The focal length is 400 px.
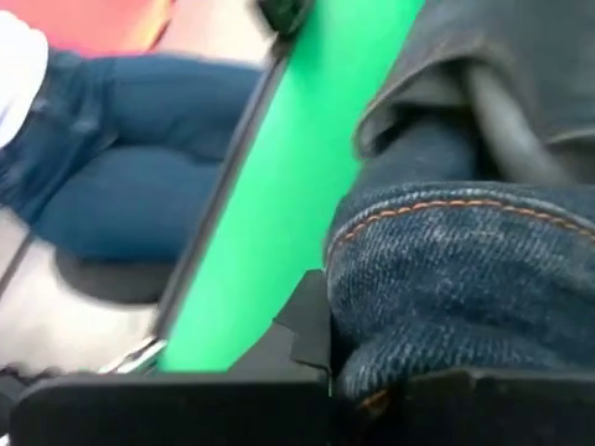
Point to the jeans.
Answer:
[495, 285]

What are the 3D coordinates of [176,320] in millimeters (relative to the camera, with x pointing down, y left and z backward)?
(74, 92, -306)

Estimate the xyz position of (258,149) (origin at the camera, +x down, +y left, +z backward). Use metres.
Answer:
(-0.063, 0.033, -0.344)

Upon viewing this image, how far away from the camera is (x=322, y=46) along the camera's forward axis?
36.4 cm

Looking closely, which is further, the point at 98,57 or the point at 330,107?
the point at 98,57

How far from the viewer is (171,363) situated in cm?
29.3

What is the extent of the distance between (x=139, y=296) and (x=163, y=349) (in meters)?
0.231

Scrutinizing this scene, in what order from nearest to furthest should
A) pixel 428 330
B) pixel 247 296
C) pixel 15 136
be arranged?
pixel 428 330 < pixel 247 296 < pixel 15 136

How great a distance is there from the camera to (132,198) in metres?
0.496

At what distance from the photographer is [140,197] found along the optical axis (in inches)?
19.45

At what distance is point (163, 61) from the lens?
21.58 inches

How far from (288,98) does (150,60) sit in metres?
0.300

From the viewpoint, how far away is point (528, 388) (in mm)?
35

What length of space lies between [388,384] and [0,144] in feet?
1.833

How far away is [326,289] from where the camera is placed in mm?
87

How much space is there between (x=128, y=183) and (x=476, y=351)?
50.7cm

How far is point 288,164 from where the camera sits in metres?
0.324

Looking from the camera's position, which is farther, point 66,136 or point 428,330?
point 66,136
